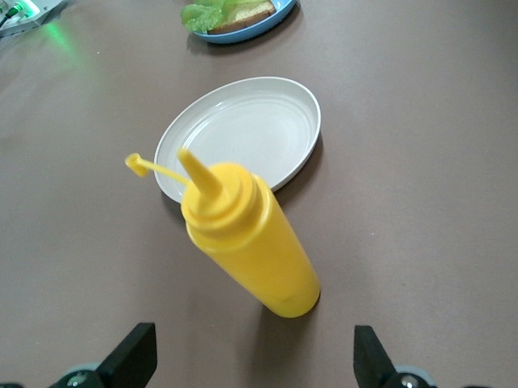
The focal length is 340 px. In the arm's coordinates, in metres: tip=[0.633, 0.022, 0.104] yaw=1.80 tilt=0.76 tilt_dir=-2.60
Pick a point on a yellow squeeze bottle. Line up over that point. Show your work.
Yellow squeeze bottle: at (237, 222)
Where the gripper would land: (306, 367)
Gap right in the image ≈ 0.003 m
Gap up in the image ≈ 0.039 m
Image right, in the arm's axes = (cos(yaw), sin(yaw)) = (cos(1.80), sin(1.80)) = (-0.227, 0.974)
Image up, in the arm's axes = (-sin(yaw), cos(yaw)) = (-0.974, -0.227)
Move = gap right × image right + gap up × image up = 0.003 × (-0.227, 0.974) + 0.039 × (-0.974, -0.227) = (-0.039, -0.006) m
New position = tip + move = (0.633, 0.022) + (-0.039, -0.006) = (0.594, 0.016) m
Distance to move = √((-0.039)² + (-0.006)²) = 0.039 m
Already lined up (within 0.02 m)? 0.039 ≥ 0.02, so no
